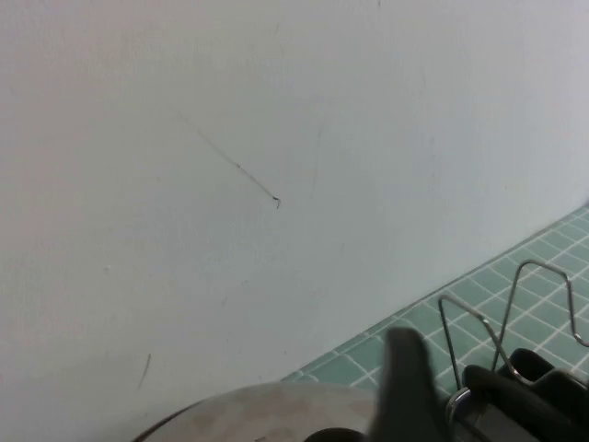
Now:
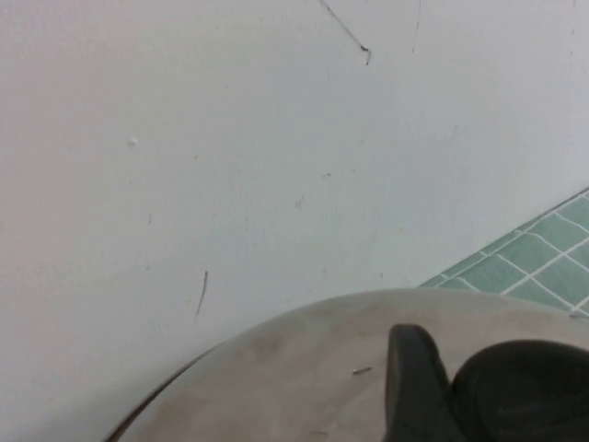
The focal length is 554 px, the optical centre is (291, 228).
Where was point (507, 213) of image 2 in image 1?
[386, 302]
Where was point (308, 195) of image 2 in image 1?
[230, 297]
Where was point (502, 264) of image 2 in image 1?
[380, 344]
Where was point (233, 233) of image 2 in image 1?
[172, 326]
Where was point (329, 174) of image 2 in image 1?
[246, 281]
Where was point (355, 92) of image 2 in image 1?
[268, 225]
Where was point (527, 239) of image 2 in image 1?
[401, 324]
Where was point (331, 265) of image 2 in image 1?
[245, 347]
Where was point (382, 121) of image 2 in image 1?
[287, 243]
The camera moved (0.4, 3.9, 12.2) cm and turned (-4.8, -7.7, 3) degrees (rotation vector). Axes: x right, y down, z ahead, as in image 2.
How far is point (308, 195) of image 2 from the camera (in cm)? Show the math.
In image 1: (230, 297)
Lens distortion: small
Corrected for the turn = (230, 297) rotated by (4.8, 7.7, -3) degrees = (307, 251)
Parallax in y = 251 - 195 = 56 px
Pixels from centre = 251 - 228 = 23 px
Depth = (focal length · move down - pixels from centre · move ahead) / parallax = (554 · 3.9 - 23 · 12.2) / 56 = (2160.6 - 280.6) / 56 = 1880 / 56 = 33.6 cm
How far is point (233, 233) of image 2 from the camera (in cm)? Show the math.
In image 1: (172, 326)
Lens distortion: small
Corrected for the turn = (172, 326) rotated by (4.8, 7.7, -3) degrees = (253, 281)
Parallax in y = 281 - 233 = 48 px
Pixels from centre = 281 - 228 = 53 px
Depth = (focal length · move down - pixels from centre · move ahead) / parallax = (554 · 3.9 - 53 · 12.2) / 48 = (2160.6 - 646.6) / 48 = 1514 / 48 = 31.5 cm
